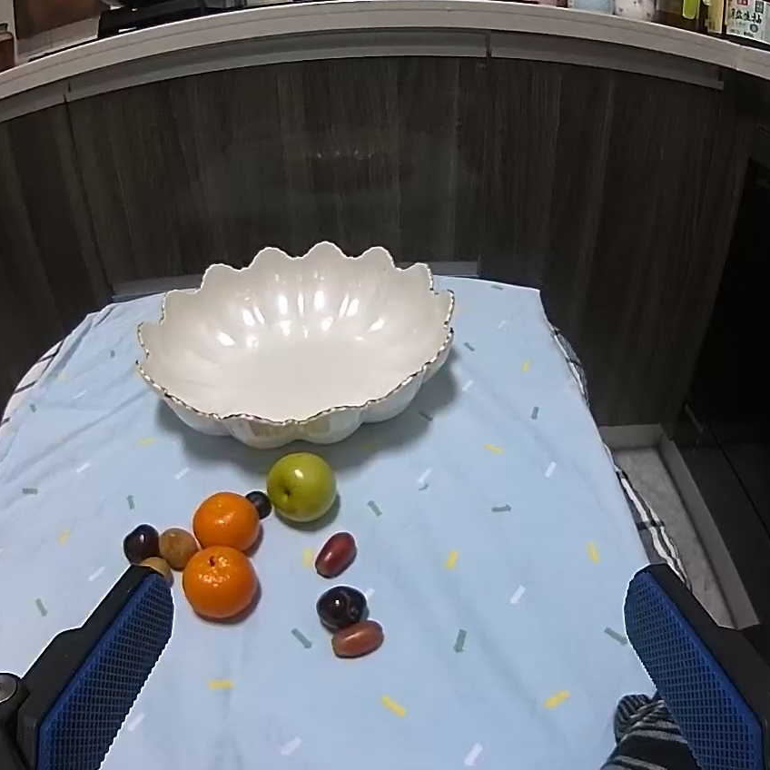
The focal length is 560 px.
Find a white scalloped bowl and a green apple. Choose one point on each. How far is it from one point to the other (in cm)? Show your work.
White scalloped bowl: pixel (300, 350), depth ≈ 55.1 cm
Green apple: pixel (301, 487), depth ≈ 36.9 cm
Gap in the image plane ≈ 11.4 cm
Depth gap = 55.1 − 36.9 = 18.2 cm
Straight-line distance = √(gap in the image plane² + depth gap²) = √(11.4² + 18.2²) = 21.5 cm
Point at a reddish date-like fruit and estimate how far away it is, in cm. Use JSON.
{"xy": [336, 555], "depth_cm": 35.2}
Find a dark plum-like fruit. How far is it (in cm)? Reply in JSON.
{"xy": [340, 607], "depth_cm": 31.1}
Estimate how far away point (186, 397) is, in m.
0.47
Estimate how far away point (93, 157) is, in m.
0.67
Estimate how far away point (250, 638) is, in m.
0.31
